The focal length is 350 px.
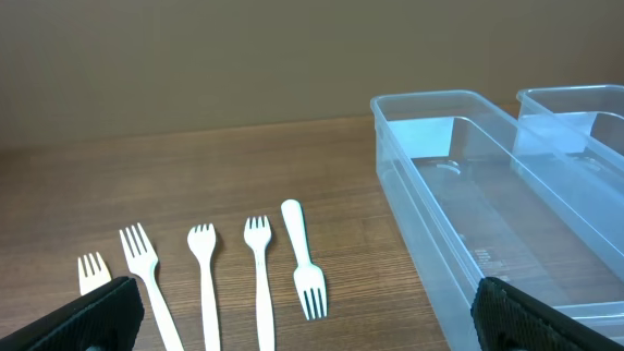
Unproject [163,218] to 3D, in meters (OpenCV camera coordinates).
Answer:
(-0.173, 0.050, 0.411)

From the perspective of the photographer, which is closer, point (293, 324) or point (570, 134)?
point (293, 324)

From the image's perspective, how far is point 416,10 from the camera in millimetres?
548

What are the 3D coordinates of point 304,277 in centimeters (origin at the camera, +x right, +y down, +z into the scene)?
(-0.7, 9.0, 31.5)

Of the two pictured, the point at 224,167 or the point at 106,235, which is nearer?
the point at 106,235

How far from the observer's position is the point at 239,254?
0.356m

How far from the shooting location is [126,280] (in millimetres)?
90

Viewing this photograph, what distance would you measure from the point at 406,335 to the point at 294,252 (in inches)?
5.10

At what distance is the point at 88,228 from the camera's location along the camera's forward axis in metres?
0.403

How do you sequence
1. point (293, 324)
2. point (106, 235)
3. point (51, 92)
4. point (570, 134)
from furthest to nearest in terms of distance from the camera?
point (51, 92), point (106, 235), point (570, 134), point (293, 324)

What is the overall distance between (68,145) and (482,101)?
0.650m

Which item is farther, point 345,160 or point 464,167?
point 345,160

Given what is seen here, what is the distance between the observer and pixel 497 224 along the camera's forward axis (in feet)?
1.224

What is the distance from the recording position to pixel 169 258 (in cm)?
35.5

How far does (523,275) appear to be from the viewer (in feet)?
1.034

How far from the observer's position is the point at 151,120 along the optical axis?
0.605 meters

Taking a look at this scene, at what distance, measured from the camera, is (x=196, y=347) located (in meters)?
0.273

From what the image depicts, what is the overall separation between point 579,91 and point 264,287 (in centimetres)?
42.6

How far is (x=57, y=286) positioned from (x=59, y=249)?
6.0 cm

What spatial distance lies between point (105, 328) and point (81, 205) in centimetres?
44.1

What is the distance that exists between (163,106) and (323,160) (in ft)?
0.975

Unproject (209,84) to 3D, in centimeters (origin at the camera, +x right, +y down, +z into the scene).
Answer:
(-16.9, -15.0, 58.0)

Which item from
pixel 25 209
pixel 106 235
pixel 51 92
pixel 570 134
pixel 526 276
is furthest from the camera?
pixel 51 92
